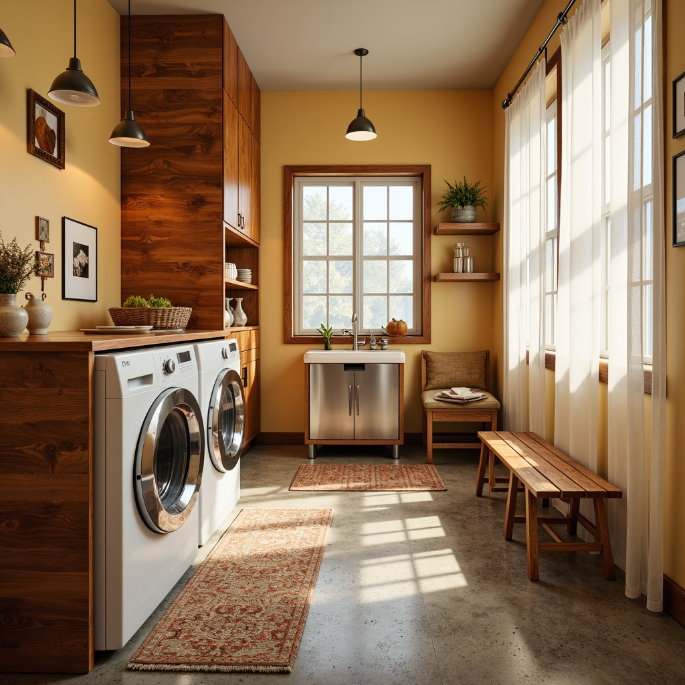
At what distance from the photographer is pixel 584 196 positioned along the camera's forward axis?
109 inches

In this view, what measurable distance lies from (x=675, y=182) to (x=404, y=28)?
8.38 feet

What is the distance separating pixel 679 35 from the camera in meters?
2.00

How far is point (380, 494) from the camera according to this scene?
354 cm

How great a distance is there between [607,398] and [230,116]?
2.93 meters

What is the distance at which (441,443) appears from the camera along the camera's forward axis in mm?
4555

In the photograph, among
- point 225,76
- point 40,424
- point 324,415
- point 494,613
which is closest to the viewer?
point 40,424

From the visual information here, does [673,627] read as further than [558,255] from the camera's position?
No

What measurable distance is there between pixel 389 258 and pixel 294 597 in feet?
11.2

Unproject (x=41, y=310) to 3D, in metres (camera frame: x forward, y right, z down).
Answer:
(2.13, -1.12, -0.12)

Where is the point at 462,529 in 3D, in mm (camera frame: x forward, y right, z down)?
(2924, 610, 950)

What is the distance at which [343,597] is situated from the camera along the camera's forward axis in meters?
2.19

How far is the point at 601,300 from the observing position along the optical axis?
107 inches

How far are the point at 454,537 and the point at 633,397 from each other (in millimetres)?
1129

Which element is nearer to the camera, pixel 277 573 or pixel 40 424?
pixel 40 424

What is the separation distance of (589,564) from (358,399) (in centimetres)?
225

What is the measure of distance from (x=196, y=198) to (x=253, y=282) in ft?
4.31

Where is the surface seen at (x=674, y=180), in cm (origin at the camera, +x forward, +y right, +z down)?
(202, 117, -57)

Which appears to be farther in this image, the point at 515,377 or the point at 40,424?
the point at 515,377

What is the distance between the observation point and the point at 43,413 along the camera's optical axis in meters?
1.70

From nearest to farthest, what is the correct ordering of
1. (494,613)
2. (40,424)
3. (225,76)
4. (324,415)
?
(40,424), (494,613), (225,76), (324,415)

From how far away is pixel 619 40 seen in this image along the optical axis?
237cm

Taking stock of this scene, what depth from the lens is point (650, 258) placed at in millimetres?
2252
